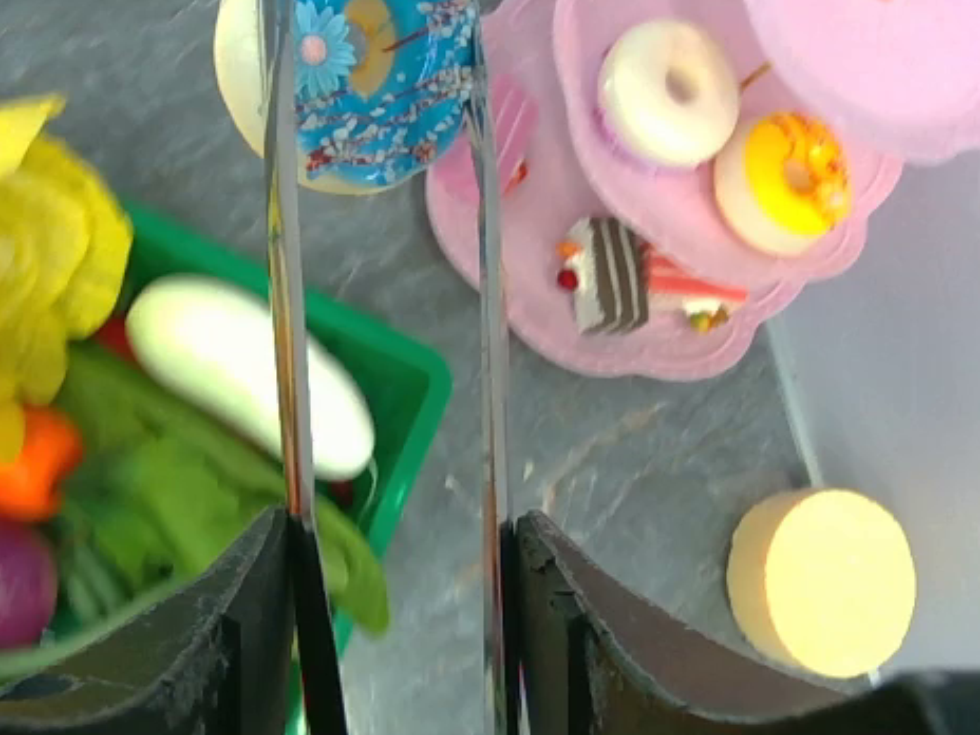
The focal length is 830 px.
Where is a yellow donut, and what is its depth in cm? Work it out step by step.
Position in the image: (784, 191)
Endpoints: (763, 119), (802, 249)
Apparent size = √((802 - 763)² + (249 - 119)²) = 136 px
Physical size ≈ 6.4 cm
Distance from the camera = focal length × physical size / apparent size = 830 × 6.4 / 136 = 39.1 cm
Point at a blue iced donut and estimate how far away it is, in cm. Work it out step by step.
Position in the image: (385, 15)
Endpoints: (298, 54), (472, 54)
Apparent size = 472 - 298 = 174 px
Physical size ≈ 3.6 cm
Distance from the camera = focal length × physical size / apparent size = 830 × 3.6 / 174 = 17.2 cm
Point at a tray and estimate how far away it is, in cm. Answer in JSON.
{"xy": [404, 381], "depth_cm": 42.0}
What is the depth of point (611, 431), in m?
0.50
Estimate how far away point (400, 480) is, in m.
0.40
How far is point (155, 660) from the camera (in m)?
0.08
